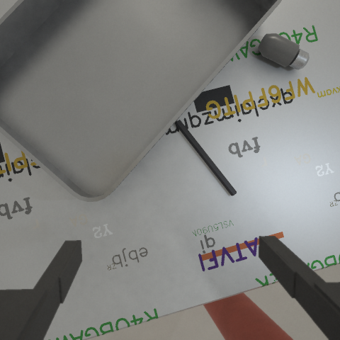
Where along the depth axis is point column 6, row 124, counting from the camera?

27.2 cm

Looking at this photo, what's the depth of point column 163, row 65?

29.8 cm

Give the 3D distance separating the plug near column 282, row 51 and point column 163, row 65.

10.7 cm

